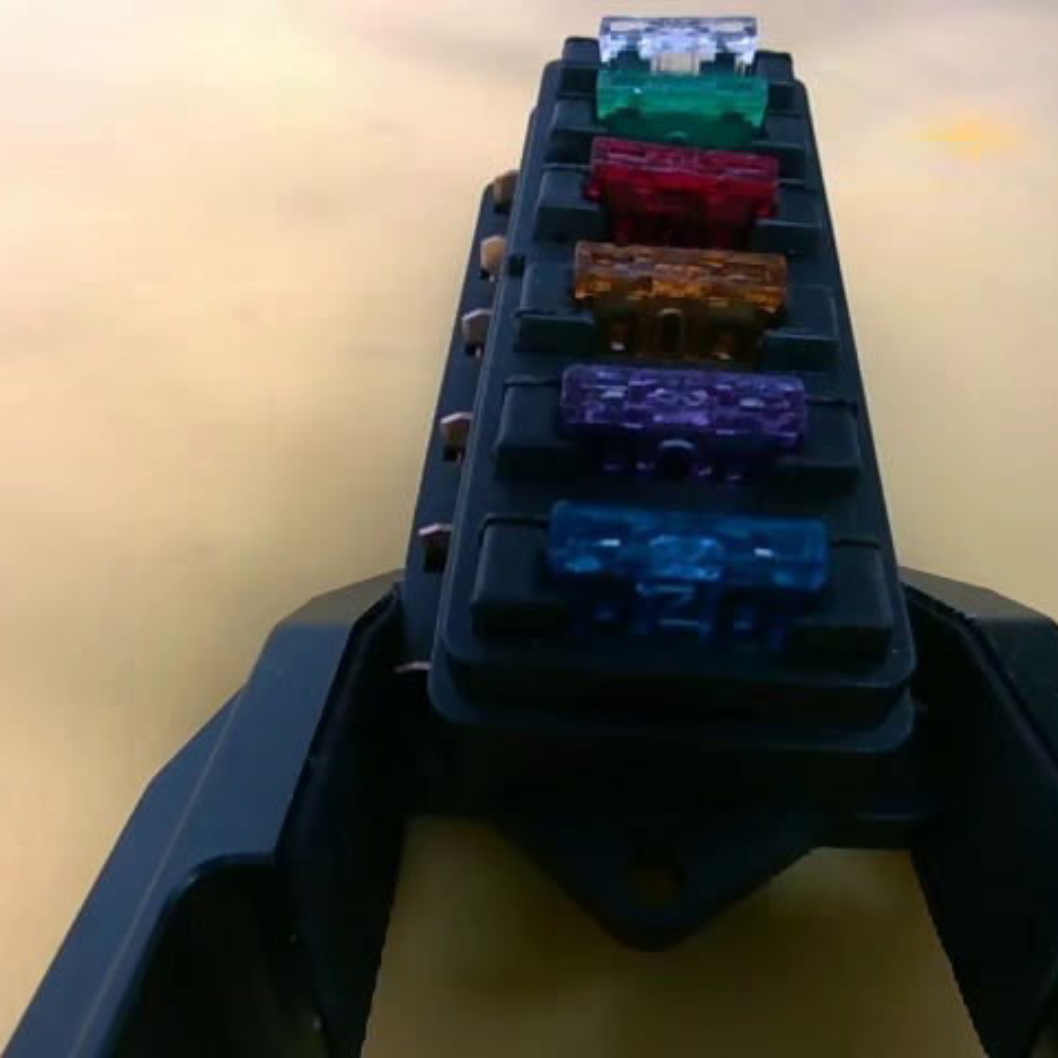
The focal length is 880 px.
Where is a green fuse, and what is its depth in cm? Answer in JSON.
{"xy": [713, 109], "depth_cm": 11.6}
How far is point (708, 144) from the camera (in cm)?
11.9
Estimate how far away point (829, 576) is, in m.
0.071
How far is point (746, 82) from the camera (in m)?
0.117
